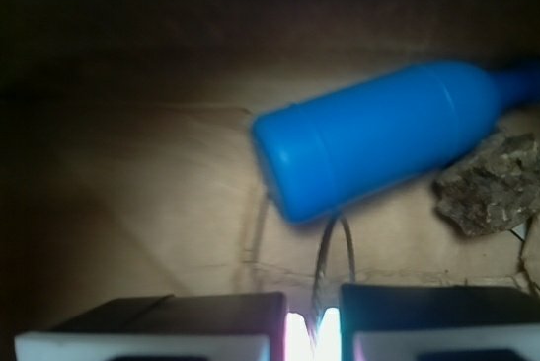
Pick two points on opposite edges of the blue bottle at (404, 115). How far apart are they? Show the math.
Physical span ≈ 3.1 cm
Edge pixels: (391, 73), (423, 172)
Span in pixels = √((423 − 391)² + (172 − 73)²) = 104 px
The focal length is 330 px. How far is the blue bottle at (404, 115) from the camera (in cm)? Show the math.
Distance = focal length × physical span ÷ span in pixels = 330 × 3.1 ÷ 104 = 9.8 cm
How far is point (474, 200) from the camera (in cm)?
10.2
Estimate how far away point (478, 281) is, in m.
0.116
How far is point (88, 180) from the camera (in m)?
0.106
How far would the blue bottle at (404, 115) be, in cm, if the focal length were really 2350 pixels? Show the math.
Distance = focal length × physical span ÷ span in pixels = 2350 × 3.1 ÷ 104 = 70.0 cm
